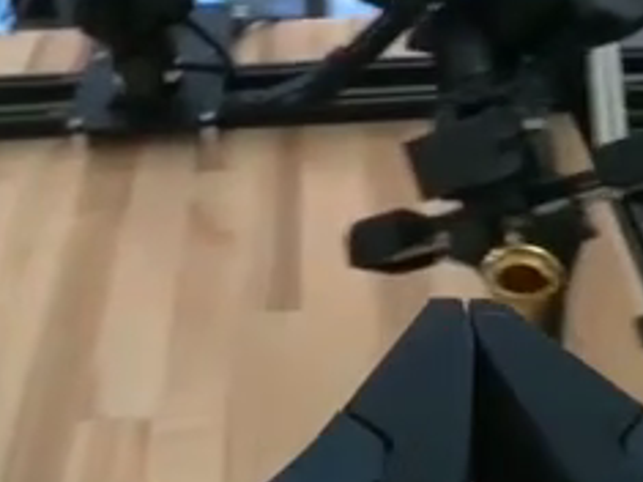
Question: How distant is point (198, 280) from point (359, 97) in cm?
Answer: 24.5 cm

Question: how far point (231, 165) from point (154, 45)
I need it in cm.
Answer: 11.7 cm

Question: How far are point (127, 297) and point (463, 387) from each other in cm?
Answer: 58.9 cm

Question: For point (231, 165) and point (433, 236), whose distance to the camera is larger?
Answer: point (231, 165)

